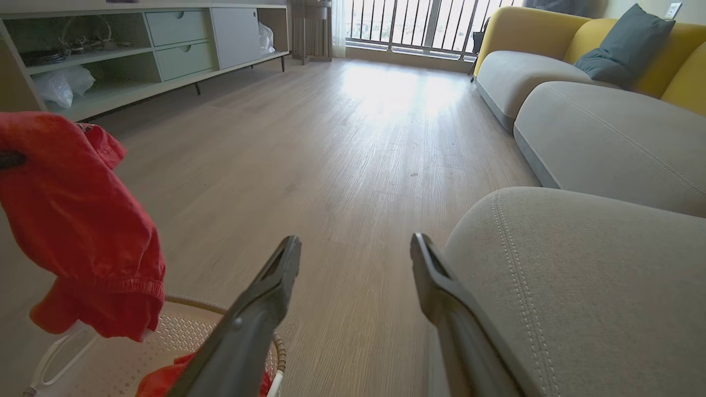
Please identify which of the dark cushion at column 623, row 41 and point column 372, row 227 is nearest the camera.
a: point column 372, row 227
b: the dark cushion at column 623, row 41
a
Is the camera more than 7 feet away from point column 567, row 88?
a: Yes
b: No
b
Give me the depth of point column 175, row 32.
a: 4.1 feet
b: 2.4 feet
a
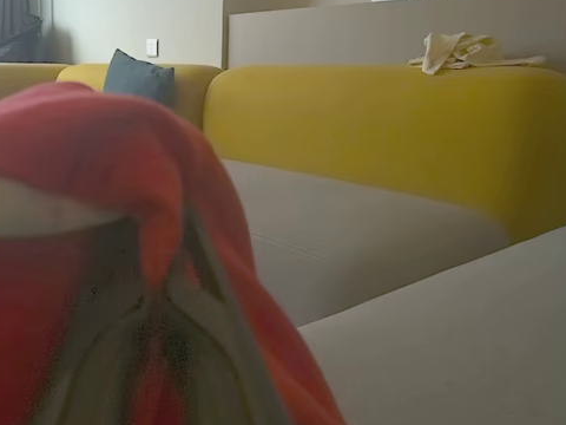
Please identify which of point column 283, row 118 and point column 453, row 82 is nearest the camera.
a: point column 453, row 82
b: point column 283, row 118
a
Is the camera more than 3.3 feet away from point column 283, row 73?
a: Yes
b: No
a
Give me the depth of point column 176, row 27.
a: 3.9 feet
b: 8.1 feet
b
